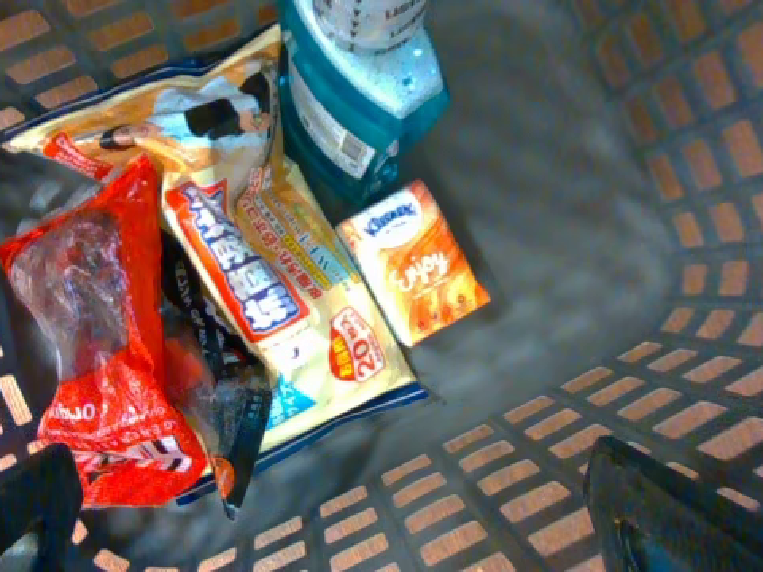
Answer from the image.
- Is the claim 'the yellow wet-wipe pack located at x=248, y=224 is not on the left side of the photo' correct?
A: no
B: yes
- A
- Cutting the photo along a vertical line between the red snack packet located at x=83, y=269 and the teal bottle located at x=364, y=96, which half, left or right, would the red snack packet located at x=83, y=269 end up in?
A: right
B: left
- B
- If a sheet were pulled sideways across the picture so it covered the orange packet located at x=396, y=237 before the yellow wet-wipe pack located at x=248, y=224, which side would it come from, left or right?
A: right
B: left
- A
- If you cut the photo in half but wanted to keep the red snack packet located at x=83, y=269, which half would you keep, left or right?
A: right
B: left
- B
